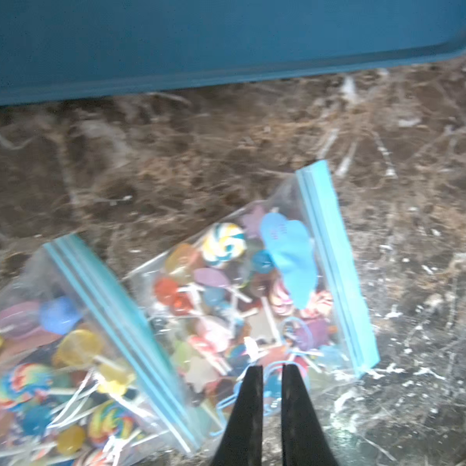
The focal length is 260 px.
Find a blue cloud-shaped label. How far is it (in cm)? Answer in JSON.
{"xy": [289, 258], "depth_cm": 16.0}
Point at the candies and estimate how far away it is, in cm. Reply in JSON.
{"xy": [225, 244], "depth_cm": 15.6}
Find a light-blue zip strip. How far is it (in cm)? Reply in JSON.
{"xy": [338, 264], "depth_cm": 19.0}
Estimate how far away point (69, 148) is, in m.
0.15
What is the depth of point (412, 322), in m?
0.21
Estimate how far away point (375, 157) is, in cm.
17.8
